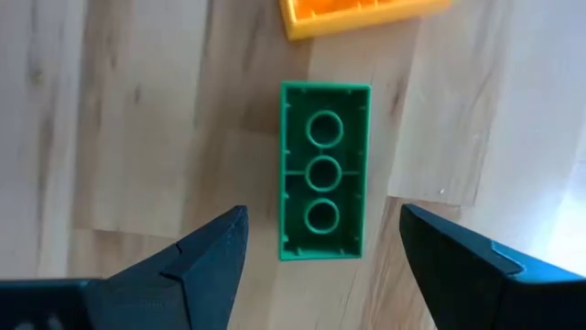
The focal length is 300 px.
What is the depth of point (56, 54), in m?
0.112
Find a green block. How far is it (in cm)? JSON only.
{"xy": [324, 106], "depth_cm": 10.8}
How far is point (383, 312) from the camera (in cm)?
14.2
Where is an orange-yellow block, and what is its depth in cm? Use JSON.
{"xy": [314, 17], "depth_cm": 10.0}
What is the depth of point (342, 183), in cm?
11.2
